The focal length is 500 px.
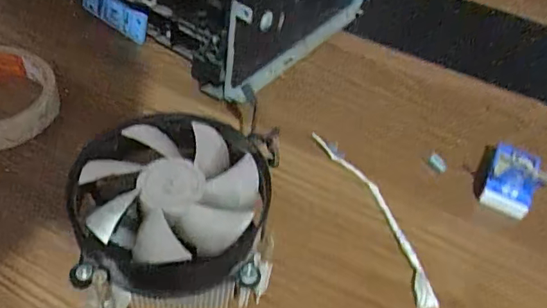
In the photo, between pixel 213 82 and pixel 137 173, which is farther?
pixel 213 82

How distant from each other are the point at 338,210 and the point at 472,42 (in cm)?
32.2

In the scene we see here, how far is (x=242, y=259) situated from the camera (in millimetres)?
231

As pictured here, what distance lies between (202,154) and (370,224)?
129mm

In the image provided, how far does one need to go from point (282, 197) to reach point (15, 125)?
179 millimetres

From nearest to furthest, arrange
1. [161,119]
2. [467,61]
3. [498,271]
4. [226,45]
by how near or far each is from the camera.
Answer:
[161,119]
[498,271]
[226,45]
[467,61]

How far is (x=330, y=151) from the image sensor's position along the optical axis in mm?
346

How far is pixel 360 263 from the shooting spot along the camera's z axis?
298mm

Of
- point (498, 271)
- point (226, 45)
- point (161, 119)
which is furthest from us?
point (226, 45)

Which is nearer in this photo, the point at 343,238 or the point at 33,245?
the point at 33,245

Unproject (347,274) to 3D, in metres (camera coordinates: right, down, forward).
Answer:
(0.042, 0.070, 0.291)

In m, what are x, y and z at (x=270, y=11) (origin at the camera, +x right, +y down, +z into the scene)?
(-0.002, -0.102, 0.358)

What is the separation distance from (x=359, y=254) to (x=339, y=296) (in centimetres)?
3.2

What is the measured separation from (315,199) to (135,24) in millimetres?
215

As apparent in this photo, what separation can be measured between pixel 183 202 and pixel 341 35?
276 mm

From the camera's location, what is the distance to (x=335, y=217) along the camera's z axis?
318 mm

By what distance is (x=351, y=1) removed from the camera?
475 mm

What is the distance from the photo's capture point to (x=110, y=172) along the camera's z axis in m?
0.23

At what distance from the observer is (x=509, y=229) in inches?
13.10

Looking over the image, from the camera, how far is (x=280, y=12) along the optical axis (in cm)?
37.1

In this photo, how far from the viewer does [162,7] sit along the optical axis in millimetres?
371

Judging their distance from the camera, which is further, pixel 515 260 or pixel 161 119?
pixel 515 260

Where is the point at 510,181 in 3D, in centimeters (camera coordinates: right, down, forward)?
(15.6, 1.8, 33.6)
